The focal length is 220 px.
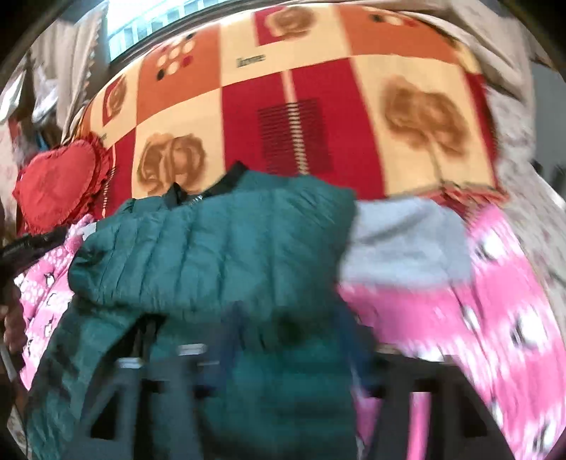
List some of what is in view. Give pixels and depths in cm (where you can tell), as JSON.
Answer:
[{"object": "jacket", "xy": [226, 248], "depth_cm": 23.4}, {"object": "red heart cushion", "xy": [60, 184]}]

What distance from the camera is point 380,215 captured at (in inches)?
11.52

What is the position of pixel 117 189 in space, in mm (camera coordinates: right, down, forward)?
(-453, -167, 448)

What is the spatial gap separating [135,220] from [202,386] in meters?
0.316

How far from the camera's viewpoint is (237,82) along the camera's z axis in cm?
32.9

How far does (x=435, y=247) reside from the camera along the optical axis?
0.257m

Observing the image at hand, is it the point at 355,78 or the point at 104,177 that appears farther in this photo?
the point at 104,177

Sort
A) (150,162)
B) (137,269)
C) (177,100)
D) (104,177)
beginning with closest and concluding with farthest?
(137,269), (177,100), (150,162), (104,177)

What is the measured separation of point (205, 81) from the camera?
337 mm

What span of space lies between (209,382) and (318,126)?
1.246 ft

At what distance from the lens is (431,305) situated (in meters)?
0.240

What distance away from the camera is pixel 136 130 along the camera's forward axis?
40.2 cm

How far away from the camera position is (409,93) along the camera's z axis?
0.269 metres

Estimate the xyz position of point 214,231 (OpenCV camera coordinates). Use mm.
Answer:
(-82, -23, 248)

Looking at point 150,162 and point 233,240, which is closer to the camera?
point 233,240

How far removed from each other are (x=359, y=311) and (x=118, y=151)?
70.3 cm

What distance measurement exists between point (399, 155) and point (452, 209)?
4.96 inches

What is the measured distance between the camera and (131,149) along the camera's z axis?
421mm
